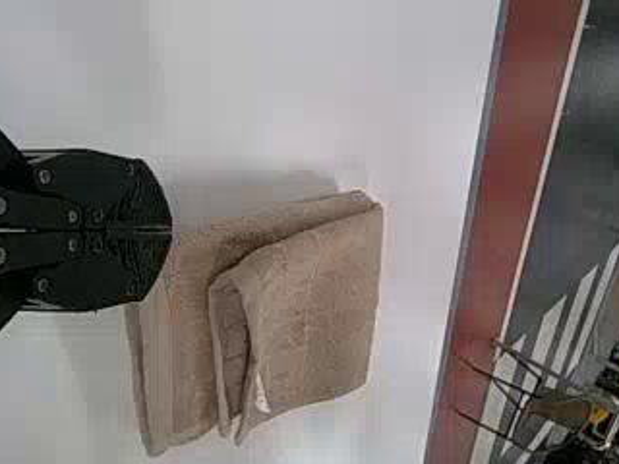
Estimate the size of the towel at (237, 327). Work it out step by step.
True span ≈ 19.7 cm
Endpoints: (131, 348), (376, 301)
Apparent span = √((376 − 131)² + (348 − 301)²) = 249 px
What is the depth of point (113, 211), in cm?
15.2
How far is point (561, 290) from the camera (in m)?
4.12
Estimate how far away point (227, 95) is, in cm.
26.7
